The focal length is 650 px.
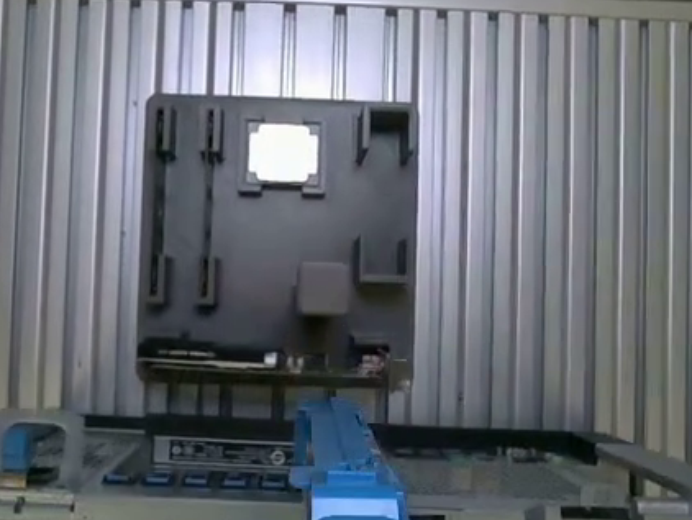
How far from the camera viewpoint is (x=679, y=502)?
334 millimetres

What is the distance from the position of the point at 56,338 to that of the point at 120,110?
179mm

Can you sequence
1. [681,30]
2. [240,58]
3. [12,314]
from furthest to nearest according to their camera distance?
[681,30] → [240,58] → [12,314]

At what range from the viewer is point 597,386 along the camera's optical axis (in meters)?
0.498

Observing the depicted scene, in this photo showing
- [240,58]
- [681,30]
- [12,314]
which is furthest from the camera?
[681,30]

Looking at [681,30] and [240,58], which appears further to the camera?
[681,30]

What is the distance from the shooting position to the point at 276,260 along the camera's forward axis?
18.79 inches

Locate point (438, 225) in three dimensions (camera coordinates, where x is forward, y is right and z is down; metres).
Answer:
(0.503, 0.070, -0.026)

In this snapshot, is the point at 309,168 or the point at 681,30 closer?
the point at 309,168

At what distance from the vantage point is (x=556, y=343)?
49.8 centimetres

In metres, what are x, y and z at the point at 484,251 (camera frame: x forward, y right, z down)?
(0.501, 0.105, -0.006)

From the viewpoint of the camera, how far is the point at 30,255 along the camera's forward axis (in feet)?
1.537

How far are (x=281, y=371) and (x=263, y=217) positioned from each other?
13.1cm

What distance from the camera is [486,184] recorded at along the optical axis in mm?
509

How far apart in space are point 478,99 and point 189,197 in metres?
0.233

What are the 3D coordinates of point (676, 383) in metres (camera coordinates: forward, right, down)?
(0.504, 0.252, 0.095)

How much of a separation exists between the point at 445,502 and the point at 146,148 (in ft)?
1.057

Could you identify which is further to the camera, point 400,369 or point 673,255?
point 673,255

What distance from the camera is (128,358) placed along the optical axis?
0.466 m

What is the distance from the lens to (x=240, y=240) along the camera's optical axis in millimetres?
476

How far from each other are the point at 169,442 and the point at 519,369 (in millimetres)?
265

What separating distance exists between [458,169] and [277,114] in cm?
14.3

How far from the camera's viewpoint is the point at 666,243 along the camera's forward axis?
0.518 metres
